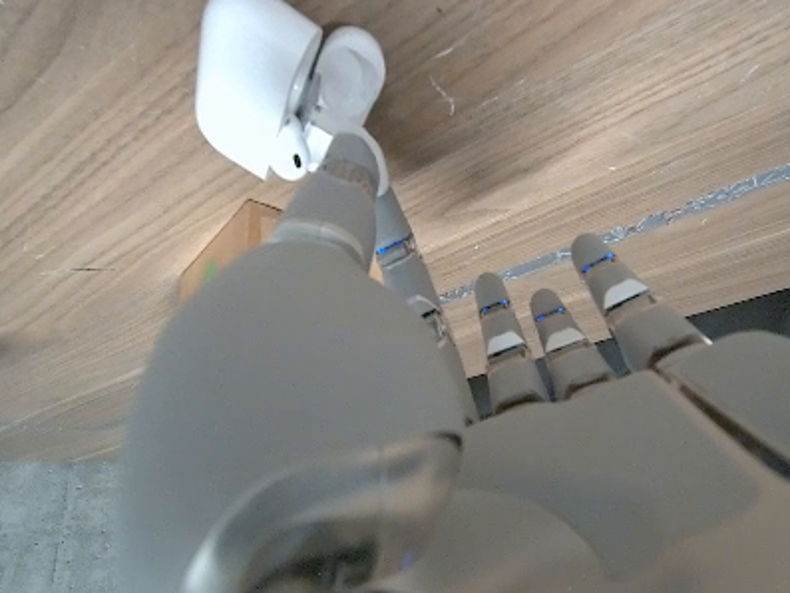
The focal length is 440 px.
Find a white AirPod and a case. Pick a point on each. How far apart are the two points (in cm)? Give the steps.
White AirPod: pixel (293, 146), depth ≈ 14.8 cm
Case: pixel (259, 78), depth ≈ 13.5 cm
Difference across the image ≈ 1.6 cm
Depth difference = 14.8 − 13.5 = 1.3 cm
Straight-line distance = √(difference across the image² + depth difference²) = √(1.6² + 1.3²) = 2.1 cm
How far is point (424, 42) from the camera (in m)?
0.154
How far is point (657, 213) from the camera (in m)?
0.282
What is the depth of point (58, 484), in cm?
68.0
